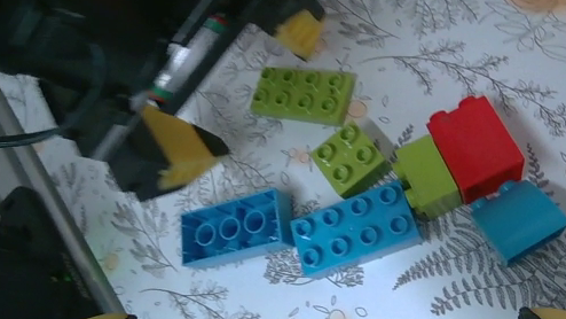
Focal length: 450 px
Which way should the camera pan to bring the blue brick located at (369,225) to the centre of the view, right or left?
right
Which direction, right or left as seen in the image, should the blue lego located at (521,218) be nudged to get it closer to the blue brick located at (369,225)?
left
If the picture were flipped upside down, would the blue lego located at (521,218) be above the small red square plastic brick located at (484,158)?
yes
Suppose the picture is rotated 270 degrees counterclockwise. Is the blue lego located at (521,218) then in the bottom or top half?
bottom
